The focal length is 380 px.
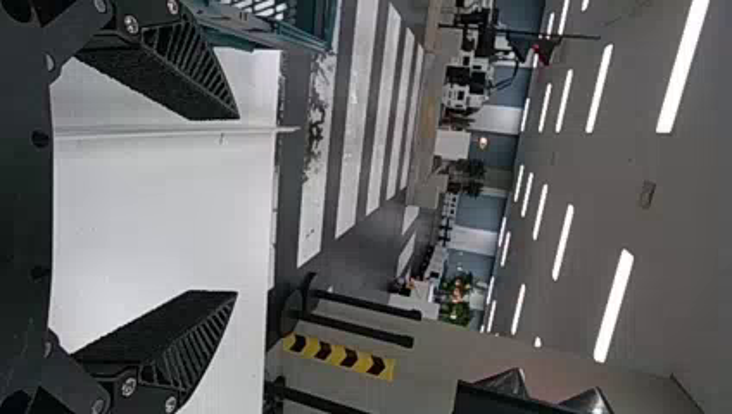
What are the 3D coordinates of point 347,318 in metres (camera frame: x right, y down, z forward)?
(-0.152, 0.938, 3.101)

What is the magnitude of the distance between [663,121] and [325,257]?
328.5 cm

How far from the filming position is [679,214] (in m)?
2.894

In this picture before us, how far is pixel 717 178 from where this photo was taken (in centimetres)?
253.3

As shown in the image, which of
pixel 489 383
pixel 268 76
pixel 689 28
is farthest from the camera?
pixel 689 28

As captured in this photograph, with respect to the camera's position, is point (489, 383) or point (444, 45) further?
point (444, 45)

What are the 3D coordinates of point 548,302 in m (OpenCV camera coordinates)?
(3.016, 1.621, 6.178)

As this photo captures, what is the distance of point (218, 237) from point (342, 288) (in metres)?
3.438

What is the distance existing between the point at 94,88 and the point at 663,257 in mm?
3799

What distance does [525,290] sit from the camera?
8.138 meters

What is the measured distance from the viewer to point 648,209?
3.395 metres

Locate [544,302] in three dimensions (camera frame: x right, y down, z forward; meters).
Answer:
(3.073, 1.684, 6.418)

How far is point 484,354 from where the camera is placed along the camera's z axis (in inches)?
106.72

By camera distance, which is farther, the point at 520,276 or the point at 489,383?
the point at 520,276

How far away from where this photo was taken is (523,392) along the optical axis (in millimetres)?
1678

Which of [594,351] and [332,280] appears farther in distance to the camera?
[594,351]

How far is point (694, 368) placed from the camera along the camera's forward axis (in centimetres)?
242.9

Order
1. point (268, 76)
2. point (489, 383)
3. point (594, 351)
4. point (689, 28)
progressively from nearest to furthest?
point (268, 76) → point (489, 383) → point (689, 28) → point (594, 351)

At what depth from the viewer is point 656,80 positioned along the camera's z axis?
368.4 cm

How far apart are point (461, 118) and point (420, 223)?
305.4cm

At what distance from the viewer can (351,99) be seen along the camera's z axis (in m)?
3.119

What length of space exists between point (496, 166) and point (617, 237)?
9748 mm

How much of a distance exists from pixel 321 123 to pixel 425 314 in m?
4.790
